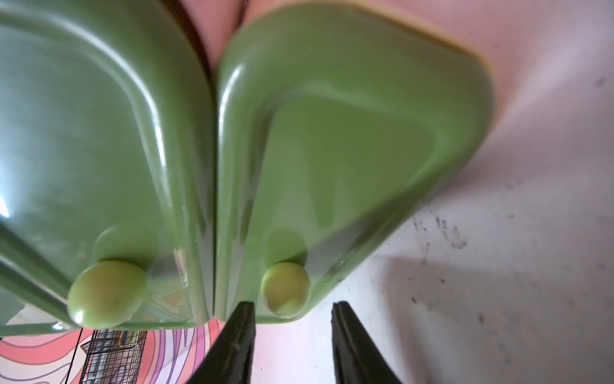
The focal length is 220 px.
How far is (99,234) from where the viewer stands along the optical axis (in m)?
0.070

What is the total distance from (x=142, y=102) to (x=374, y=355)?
0.087m

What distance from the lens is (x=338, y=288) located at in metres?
0.140

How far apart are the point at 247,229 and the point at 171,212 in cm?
2.3

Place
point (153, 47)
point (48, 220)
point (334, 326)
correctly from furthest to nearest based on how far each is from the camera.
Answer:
1. point (334, 326)
2. point (48, 220)
3. point (153, 47)

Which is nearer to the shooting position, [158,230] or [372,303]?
[158,230]

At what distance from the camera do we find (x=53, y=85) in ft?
0.137

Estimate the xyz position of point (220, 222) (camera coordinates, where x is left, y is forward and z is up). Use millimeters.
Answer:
(25, 71, -9)

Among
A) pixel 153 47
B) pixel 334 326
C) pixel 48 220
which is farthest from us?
pixel 334 326

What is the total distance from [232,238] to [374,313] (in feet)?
0.255

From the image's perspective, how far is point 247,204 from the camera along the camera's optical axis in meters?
0.065

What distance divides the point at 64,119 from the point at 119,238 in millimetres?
41

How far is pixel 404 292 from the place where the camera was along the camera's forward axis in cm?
8.9

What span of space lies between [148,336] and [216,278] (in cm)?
72.0

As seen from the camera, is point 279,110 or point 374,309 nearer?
point 279,110

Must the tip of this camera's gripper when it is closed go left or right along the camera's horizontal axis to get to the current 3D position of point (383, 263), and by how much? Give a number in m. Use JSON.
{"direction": "right", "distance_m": 0.040}

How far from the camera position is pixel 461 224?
69 mm

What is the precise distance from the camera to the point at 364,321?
110 mm

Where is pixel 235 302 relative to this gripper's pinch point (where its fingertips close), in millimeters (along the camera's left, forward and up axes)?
(34, 19, -4)

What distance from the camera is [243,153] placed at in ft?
0.169

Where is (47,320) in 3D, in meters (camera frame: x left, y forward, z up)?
(0.133, 0.114, -0.064)

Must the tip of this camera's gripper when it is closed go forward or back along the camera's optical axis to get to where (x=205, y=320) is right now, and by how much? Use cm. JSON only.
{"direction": "forward", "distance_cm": 3.2}

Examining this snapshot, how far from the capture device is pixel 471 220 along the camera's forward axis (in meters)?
0.067

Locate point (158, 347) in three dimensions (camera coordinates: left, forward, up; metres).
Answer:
(0.394, 0.604, -0.407)

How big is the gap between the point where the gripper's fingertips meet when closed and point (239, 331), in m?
0.029

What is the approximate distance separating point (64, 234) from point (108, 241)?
12mm

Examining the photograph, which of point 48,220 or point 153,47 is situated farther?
point 48,220
